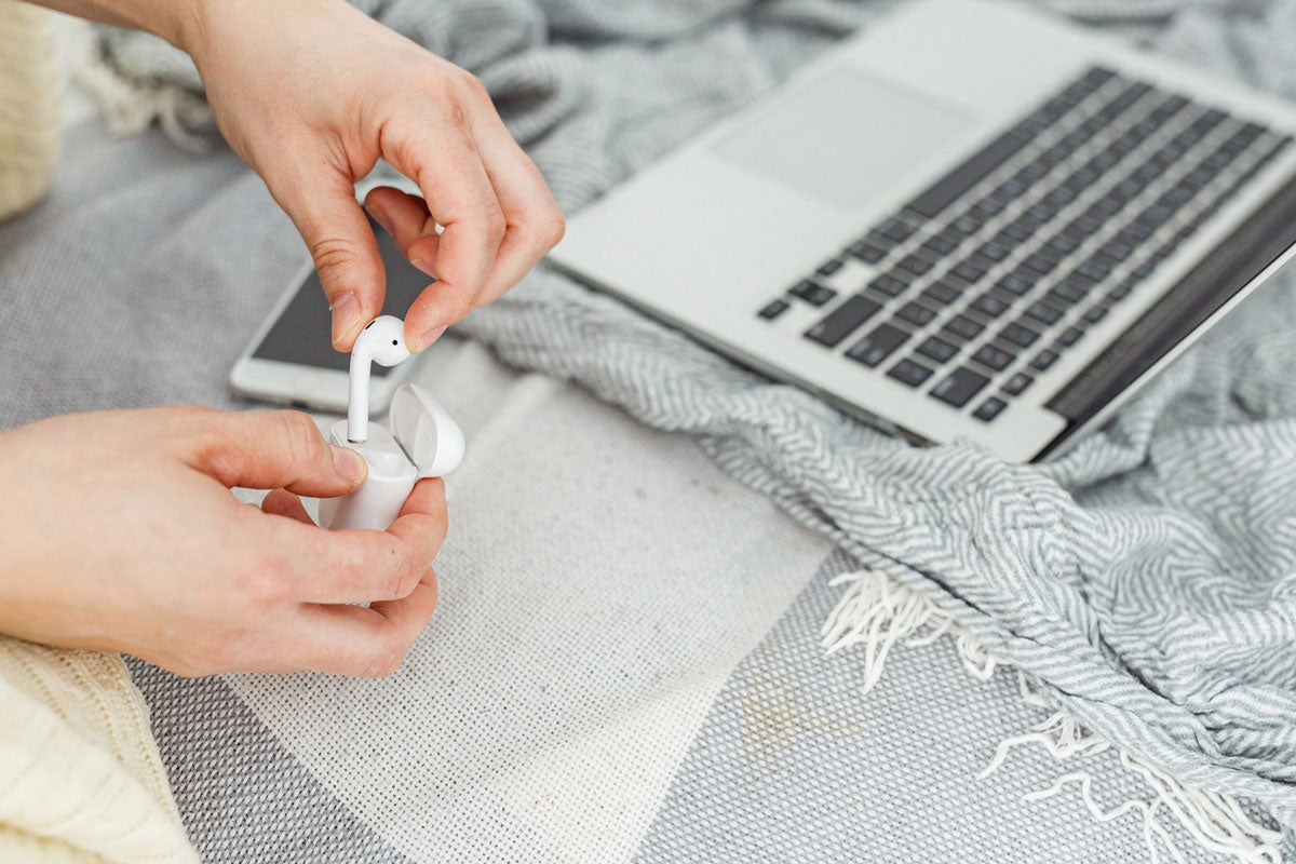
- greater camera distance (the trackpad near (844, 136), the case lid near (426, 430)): the trackpad
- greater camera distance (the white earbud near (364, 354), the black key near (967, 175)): the black key
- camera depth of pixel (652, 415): 68 centimetres
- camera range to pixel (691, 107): 87 centimetres
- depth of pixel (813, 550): 66 centimetres
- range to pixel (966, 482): 64 centimetres
